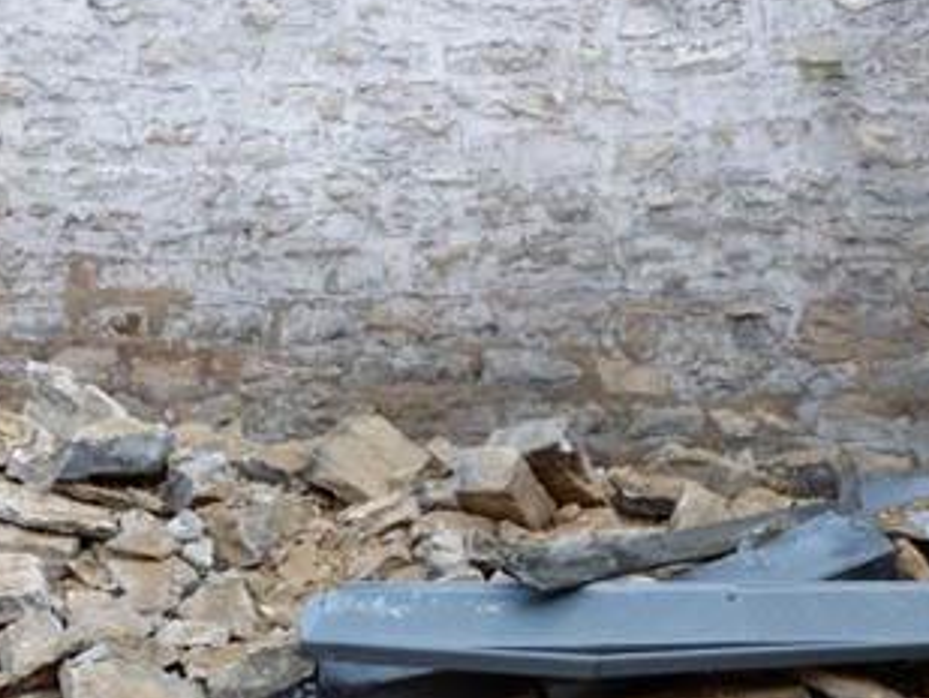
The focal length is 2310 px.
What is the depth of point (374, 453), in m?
6.363
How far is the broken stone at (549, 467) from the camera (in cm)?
625.8
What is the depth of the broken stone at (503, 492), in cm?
609.4
